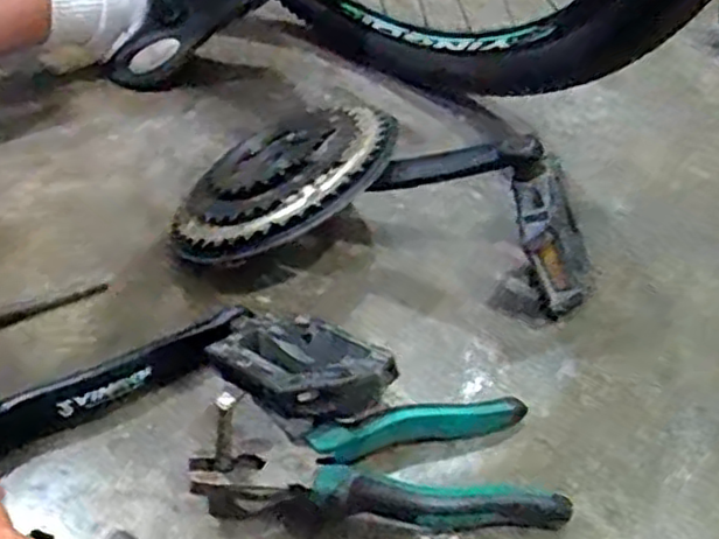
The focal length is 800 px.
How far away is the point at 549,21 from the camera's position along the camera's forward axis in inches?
24.61

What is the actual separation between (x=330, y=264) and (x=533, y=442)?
187 mm

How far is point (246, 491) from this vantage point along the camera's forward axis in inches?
15.38

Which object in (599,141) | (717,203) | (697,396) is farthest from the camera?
(599,141)

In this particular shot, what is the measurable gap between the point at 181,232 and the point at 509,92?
337mm

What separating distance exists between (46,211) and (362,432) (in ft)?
1.02

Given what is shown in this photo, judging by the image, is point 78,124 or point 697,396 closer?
point 697,396

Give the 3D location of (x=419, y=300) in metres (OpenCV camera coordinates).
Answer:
(0.041, 0.021, 0.556)

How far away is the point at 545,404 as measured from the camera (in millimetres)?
492

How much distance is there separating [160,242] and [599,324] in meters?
0.31

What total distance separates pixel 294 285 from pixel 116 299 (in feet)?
0.40

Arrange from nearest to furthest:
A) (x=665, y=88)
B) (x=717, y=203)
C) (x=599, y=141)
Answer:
(x=717, y=203) → (x=599, y=141) → (x=665, y=88)

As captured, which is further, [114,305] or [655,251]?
[655,251]

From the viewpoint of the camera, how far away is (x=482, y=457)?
468 mm

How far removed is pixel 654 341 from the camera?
0.54 meters

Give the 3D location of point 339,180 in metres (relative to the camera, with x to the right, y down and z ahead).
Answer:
(-0.013, -0.057, 0.513)

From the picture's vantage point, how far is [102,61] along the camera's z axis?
725mm

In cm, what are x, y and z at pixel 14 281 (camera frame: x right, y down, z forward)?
(-23.4, 0.8, 53.9)

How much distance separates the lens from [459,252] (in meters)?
0.60

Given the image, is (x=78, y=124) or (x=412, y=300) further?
(x=78, y=124)

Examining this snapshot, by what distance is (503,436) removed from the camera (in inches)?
18.63

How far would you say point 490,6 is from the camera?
0.65m

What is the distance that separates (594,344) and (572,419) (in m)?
0.07
